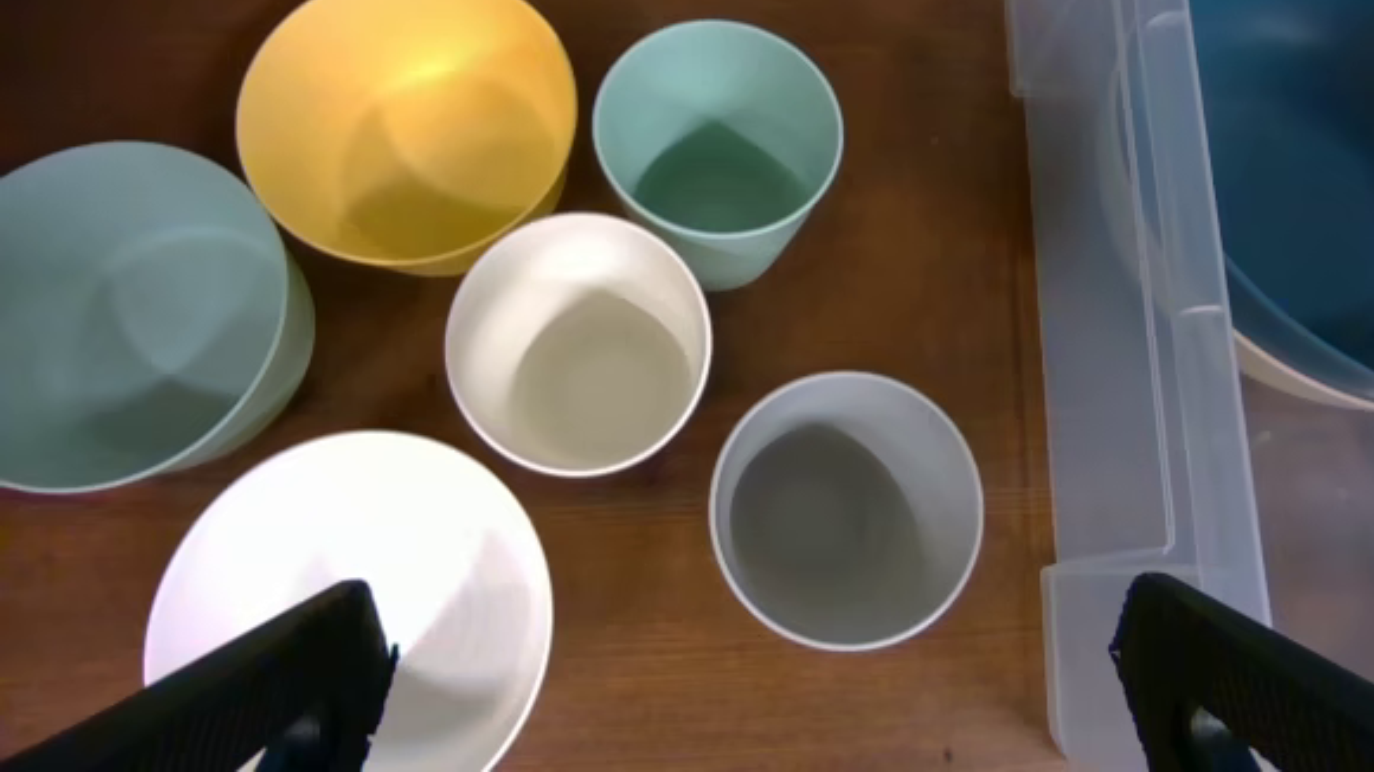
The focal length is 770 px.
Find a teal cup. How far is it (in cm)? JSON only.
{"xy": [155, 299], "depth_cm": 29.6}
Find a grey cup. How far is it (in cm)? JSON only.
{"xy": [844, 486], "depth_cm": 29.3}
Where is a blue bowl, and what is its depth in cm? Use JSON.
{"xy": [1356, 29], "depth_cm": 32.7}
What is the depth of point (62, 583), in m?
0.271
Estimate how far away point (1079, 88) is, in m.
0.270
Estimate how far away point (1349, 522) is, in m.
0.307
